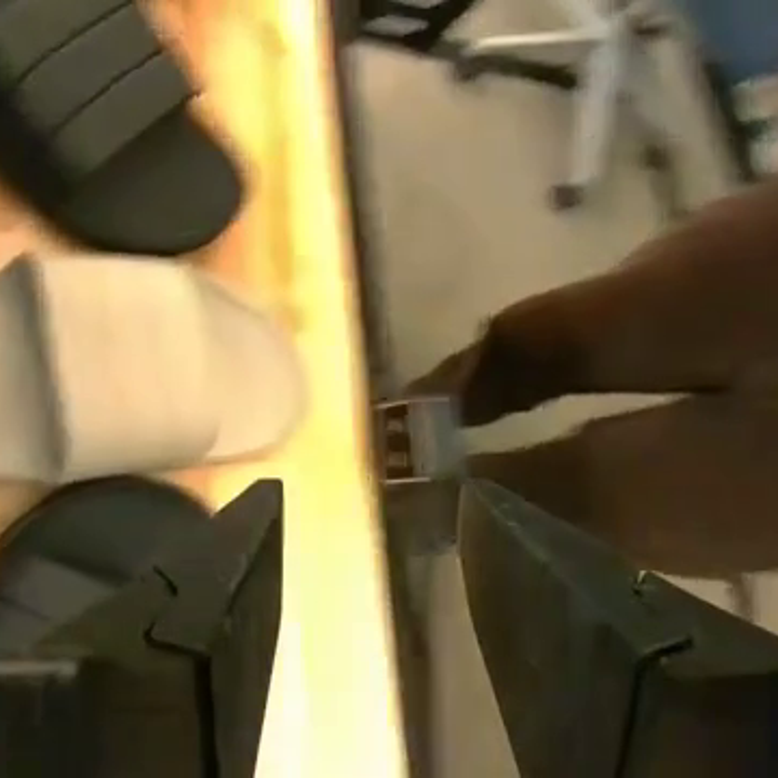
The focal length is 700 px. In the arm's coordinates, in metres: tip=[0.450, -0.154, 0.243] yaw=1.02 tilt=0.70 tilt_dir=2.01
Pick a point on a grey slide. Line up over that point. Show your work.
Grey slide: at (70, 368)
Going straight down, the gripper lands at: (139, 541)
Offset right in the picture ≈ -0.035 m
Offset up in the picture ≈ 0.067 m
Picture right, in the arm's axes = (cos(yaw), sin(yaw)) = (cos(1.02), sin(1.02)) = (0.523, 0.852)
Picture up, in the arm's axes = (-sin(yaw), cos(yaw)) = (-0.852, 0.523)
Move = offset right · picture right + offset up · picture up = -0.035 · (0.523, 0.852) + 0.067 · (-0.852, 0.523) = (-0.075, 0.005) m
Goal = tip + move = (0.450, -0.154) + (-0.075, 0.005) = (0.375, -0.149) m
Distance to move = √((-0.075)² + 0.005²) = 0.075 m
Already lined up (within 0.02 m)? 0.075 ≥ 0.02, so no
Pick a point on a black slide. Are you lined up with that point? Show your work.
Black slide: at (50, 74)
Going straight down, the gripper lands at: (139, 541)
Offset right in the picture ≈ -0.052 m
Offset up in the picture ≈ 0.200 m
Picture right, in the arm's axes = (cos(yaw), sin(yaw)) = (cos(1.02), sin(1.02)) = (0.523, 0.852)
Picture up, in the arm's axes = (-sin(yaw), cos(yaw)) = (-0.852, 0.523)
Move = offset right · picture right + offset up · picture up = -0.052 · (0.523, 0.852) + 0.200 · (-0.852, 0.523) = (-0.198, 0.060) m
Goal = tip + move = (0.450, -0.154) + (-0.198, 0.060) = (0.252, -0.094) m
Distance to move = √((-0.198)² + 0.060²) = 0.207 m
Lined up (within 0.02 m)? 0.207 ≥ 0.02, so no
